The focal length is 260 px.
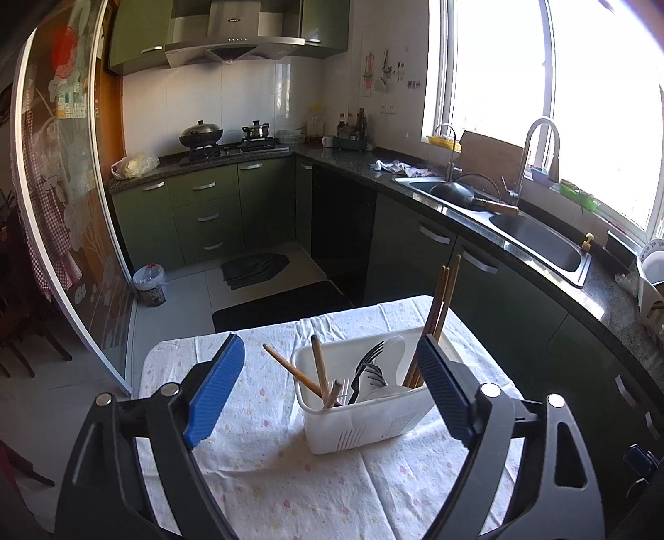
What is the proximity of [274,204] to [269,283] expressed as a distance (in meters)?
0.566

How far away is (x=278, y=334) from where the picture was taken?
0.421m

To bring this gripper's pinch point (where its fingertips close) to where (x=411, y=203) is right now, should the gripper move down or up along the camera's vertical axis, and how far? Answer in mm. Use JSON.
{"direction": "up", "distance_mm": 274}

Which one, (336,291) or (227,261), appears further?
(227,261)

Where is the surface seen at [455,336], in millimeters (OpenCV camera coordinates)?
(234, 120, 428)

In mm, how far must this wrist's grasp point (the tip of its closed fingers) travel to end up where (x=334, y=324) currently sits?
325

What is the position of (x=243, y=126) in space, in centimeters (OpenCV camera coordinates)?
(-72.0, -122.1, 179.8)

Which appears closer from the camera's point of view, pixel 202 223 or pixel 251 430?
pixel 251 430

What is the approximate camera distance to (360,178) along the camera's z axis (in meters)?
1.047

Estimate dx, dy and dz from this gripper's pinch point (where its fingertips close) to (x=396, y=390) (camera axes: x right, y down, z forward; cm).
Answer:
(5.2, 5.8, 5.0)

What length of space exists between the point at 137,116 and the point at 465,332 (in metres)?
2.363

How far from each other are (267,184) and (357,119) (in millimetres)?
818

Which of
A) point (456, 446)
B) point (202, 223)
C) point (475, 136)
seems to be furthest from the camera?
point (202, 223)

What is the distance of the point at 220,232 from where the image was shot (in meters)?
1.677

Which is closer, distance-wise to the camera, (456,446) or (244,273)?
(456,446)

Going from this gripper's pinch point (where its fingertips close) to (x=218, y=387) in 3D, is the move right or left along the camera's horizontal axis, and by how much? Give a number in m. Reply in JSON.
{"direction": "left", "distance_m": 0.041}

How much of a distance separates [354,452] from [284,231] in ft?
5.938

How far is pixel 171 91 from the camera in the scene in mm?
1320

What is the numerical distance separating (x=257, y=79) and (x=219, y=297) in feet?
5.811

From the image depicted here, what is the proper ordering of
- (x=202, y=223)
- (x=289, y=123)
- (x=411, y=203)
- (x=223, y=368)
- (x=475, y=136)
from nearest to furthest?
(x=223, y=368) → (x=411, y=203) → (x=475, y=136) → (x=202, y=223) → (x=289, y=123)

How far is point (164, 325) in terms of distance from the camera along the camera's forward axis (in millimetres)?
1303

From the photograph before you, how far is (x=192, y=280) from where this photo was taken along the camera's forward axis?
167.1 centimetres

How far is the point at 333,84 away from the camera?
1766 millimetres

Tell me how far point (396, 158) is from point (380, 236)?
75.2cm

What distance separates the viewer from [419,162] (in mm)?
1396

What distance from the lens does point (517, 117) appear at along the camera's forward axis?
84.3 centimetres

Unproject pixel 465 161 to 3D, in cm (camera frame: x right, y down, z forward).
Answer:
(68.4, -56.1, 107.9)
